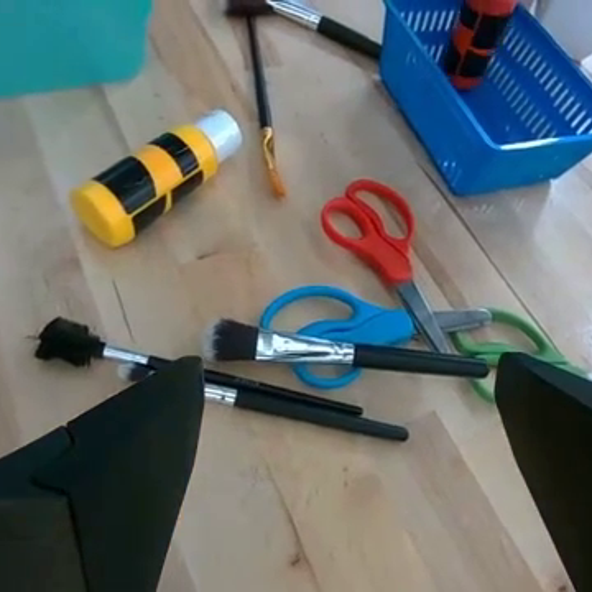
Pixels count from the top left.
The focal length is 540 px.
<question>For my lab report, what is the width of the paint bottle at (135, 191)?
A: 15 millimetres
B: 7 millimetres
C: 32 millimetres
D: 3 millimetres</question>
<answer>C: 32 millimetres</answer>
<question>Next: overall length of the paint bottle at (135, 191).
A: 61 millimetres
B: 103 millimetres</question>
<answer>B: 103 millimetres</answer>
<question>Depth of the white cap at (219, 125) from the viewer?
A: 305 millimetres
B: 1027 millimetres
C: 559 millimetres</question>
<answer>A: 305 millimetres</answer>
